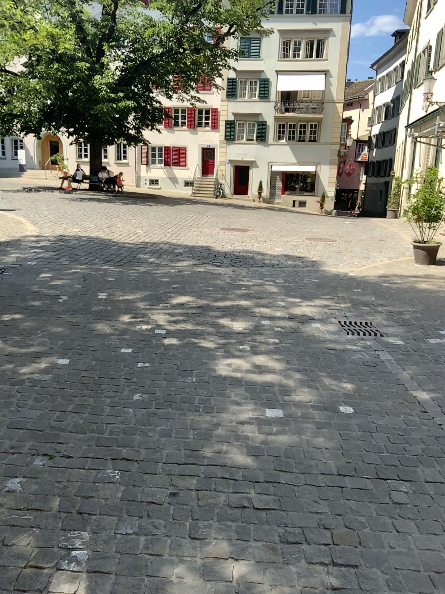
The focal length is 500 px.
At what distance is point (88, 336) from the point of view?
13.9 feet

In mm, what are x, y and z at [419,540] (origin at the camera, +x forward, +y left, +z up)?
(2025, -802, -1003)

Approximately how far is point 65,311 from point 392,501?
11.8 feet

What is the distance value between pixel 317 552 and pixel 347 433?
1035mm

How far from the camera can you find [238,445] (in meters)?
2.66

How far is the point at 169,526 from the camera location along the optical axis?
2.00m

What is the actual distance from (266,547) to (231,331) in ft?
9.33

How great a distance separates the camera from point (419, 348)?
14.7 ft

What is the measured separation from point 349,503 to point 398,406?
1.23 meters

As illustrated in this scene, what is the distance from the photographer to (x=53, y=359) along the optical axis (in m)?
3.67

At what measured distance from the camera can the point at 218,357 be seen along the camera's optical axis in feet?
13.1

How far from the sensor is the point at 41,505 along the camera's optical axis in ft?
6.81

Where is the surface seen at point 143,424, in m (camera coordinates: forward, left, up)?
(2.81, 0.45, -0.73)

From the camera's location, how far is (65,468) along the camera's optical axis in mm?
2346

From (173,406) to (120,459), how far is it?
2.20 feet

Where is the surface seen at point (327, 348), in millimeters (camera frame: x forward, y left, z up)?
(4395, -918, -468)

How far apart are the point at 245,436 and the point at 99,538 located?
1.05 meters

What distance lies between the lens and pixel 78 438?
2615 mm
